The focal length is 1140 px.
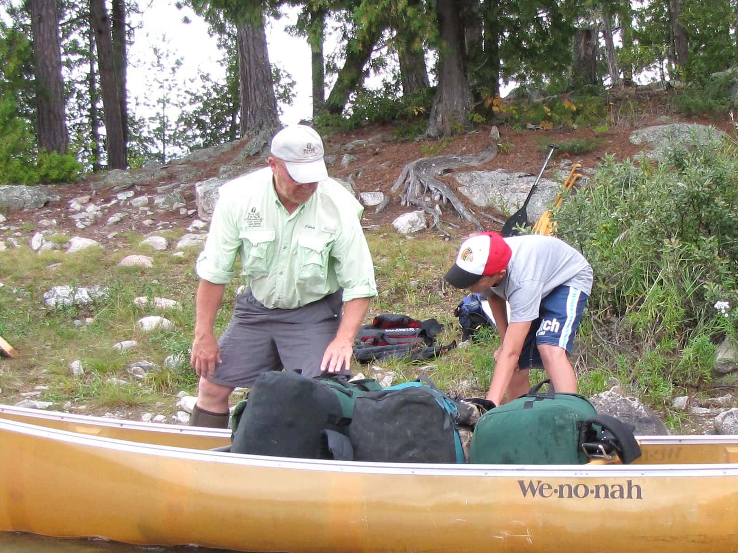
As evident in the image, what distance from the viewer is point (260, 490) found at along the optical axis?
470 centimetres

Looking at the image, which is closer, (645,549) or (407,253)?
(645,549)

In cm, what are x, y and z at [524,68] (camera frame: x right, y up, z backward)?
(178, 239, -1292)

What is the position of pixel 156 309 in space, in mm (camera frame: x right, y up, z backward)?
(-1495, -238, -8436)

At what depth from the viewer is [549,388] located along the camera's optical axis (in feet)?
19.8

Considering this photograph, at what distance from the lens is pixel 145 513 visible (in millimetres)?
4976

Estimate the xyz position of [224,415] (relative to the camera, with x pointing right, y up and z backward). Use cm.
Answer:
(-68, -66, -557)

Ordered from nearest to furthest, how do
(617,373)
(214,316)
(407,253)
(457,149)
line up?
(214,316) → (617,373) → (407,253) → (457,149)

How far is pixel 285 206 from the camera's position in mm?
4969

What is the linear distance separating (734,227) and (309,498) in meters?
3.73

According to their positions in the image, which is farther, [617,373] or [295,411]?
[617,373]

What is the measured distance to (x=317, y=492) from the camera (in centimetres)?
463

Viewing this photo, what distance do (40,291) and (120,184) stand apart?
12.8ft

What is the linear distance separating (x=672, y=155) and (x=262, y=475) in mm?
4204

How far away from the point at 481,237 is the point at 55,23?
1303 centimetres

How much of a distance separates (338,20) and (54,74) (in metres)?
5.56

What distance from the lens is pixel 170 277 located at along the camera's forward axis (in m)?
9.33

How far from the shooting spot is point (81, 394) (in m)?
7.16

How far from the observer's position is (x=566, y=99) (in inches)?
474

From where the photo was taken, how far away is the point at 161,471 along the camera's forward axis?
16.0 feet

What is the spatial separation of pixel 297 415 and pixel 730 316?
290 cm

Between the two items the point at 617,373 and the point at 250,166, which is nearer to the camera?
the point at 617,373

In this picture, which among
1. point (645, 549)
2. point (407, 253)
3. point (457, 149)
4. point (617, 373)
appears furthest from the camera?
point (457, 149)
